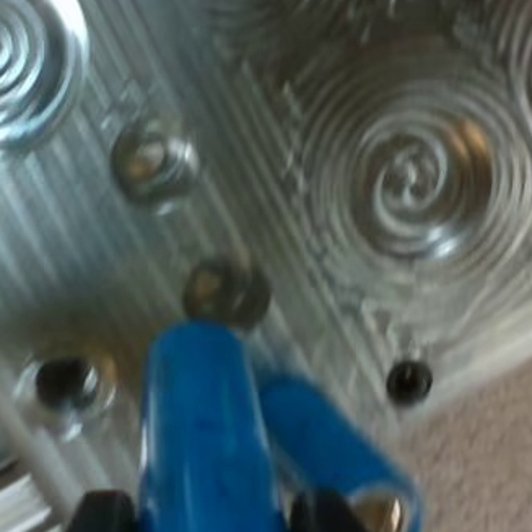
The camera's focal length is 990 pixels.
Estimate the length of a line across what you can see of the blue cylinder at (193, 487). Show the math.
Real size ≈ 1.5 cm
Edge pixels: (140, 487), (275, 487)
Size in the image = 275 - 140 = 135 px
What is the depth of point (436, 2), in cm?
19.7
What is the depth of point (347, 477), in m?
0.167
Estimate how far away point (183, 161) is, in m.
0.194
